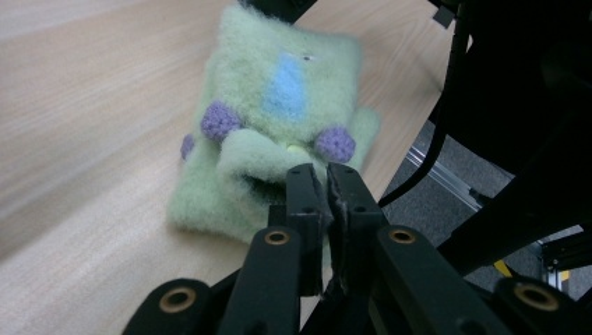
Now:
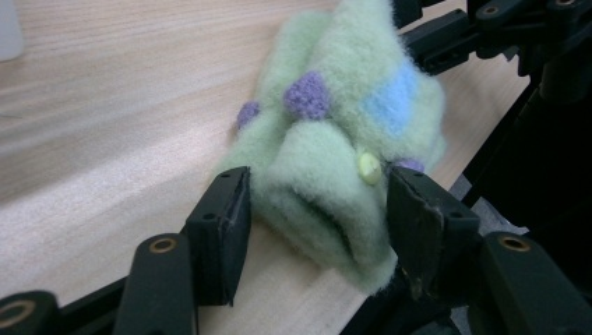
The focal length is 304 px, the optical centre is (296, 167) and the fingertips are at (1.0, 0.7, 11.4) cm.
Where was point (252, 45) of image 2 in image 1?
[186, 82]
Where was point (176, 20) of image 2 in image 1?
[113, 80]
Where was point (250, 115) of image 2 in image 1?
[190, 145]
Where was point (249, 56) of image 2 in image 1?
[185, 93]
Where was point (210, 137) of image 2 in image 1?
[160, 172]
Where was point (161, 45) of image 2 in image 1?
[103, 105]
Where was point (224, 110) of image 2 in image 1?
[169, 146]
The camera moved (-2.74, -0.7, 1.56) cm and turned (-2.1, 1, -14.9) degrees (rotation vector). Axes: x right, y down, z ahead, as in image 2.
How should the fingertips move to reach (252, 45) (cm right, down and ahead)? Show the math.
Same point in image 1: (186, 82)
Lens distortion: small
With the camera's turn undone = (186, 82) rotated by (2.1, -1, 14.9) degrees = (206, 43)
Shift in x = 206 − 252 = -46 px
Pixels from centre = 206 − 296 = -90 px
Depth = (focal length × move right − pixels from centre × move ahead) / shift = (304 × (-2.74) − (-90) × 1.56) / (-46) = (-832.96 − (-140.4)) / (-46) = -692.56 / (-46) = 15.1 cm
Right of the camera = (x − centre x) × depth / focal length = (252 − 296) × 15.1 / 304 = -2.2 cm
Down from the camera = (y − centre y) × depth / focal length = (45 − 167) × 15.1 / 304 = -6.1 cm
From the fingertips = (right, down, depth) − fingertips = (-2.2, -6.1, 15.1) − (1.0, 0.7, 11.4) = (-3.2, -6.8, 3.7) cm
Would the fingertips close on that exact spot? no
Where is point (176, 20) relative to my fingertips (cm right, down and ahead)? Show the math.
Same point in image 1: (113, 80)
Lens distortion: small
With the camera's turn undone = (113, 80) rotated by (2.1, -1, 14.9) degrees = (134, 21)
Shift in x = 134 − 176 = -42 px
Pixels from centre = 134 − 296 = -162 px
Depth = (focal length × move right − pixels from centre × move ahead) / shift = (304 × (-2.74) − (-162) × 1.56) / (-42) = (-832.96 − (-252.72)) / (-42) = -580.24 / (-42) = 13.8 cm
Right of the camera = (x − centre x) × depth / focal length = (176 − 296) × 13.8 / 304 = -5.4 cm
Down from the camera = (y − centre y) × depth / focal length = (20 − 167) × 13.8 / 304 = -6.7 cm
From the fingertips = (right, down, depth) − fingertips = (-5.4, -6.7, 13.8) − (1.0, 0.7, 11.4) = (-6.4, -7.4, 2.4) cm
Would the fingertips close on that exact spot? no
